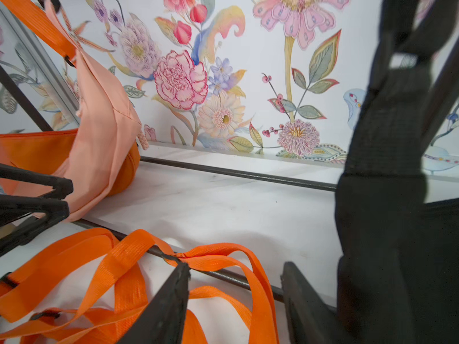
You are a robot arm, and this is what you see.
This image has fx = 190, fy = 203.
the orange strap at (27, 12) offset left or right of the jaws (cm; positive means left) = 28.5
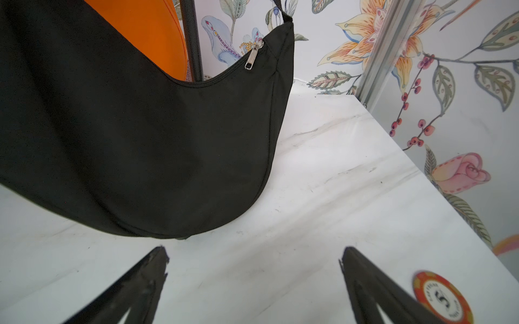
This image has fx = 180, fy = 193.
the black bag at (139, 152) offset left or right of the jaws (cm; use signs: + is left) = 8.6
